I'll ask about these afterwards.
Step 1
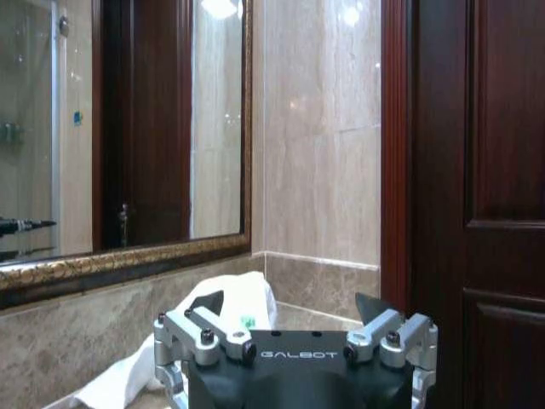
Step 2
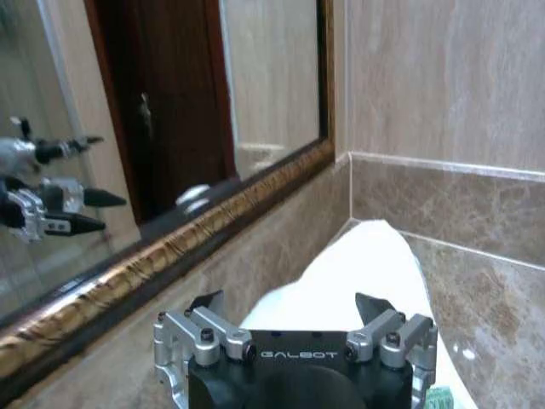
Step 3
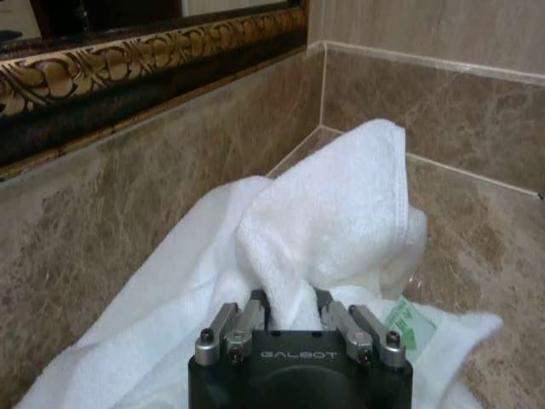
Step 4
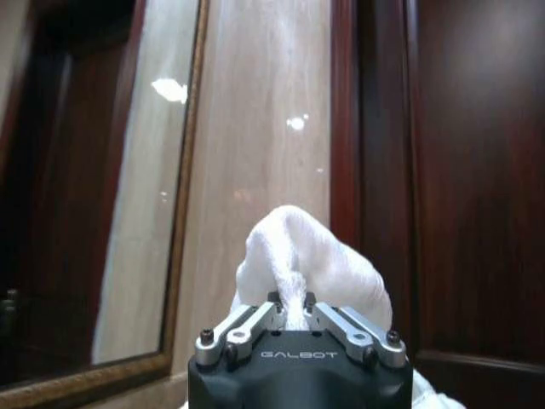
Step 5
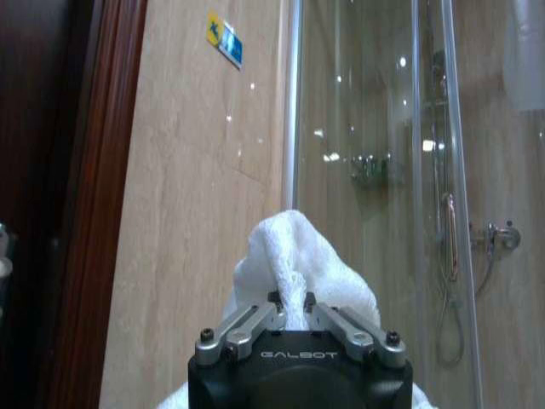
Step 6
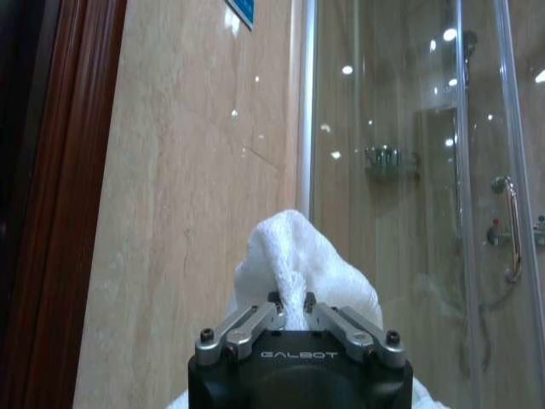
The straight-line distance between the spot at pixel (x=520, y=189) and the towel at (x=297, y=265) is 57.9cm.
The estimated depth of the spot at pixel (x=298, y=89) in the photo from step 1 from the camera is 89.7cm.
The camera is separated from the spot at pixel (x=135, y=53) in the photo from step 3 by 20.4cm.
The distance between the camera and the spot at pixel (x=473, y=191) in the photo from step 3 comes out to 42.0cm.
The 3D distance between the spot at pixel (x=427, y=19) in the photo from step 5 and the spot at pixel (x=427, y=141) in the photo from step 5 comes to 25.7cm.
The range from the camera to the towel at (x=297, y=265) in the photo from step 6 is 21.0cm.
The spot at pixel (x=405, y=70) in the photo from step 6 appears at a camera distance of 69.7cm.
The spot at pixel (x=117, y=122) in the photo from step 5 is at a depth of 48.8cm.
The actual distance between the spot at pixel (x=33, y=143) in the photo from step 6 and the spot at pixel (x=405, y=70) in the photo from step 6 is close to 74.1cm.
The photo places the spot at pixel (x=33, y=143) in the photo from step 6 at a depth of 32.0cm.
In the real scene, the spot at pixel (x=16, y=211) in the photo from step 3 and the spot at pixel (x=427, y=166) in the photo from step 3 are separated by 51.3cm, point to point.
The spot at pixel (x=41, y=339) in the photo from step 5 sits 43.8cm from the camera.
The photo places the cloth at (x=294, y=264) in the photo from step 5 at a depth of 20.7cm.
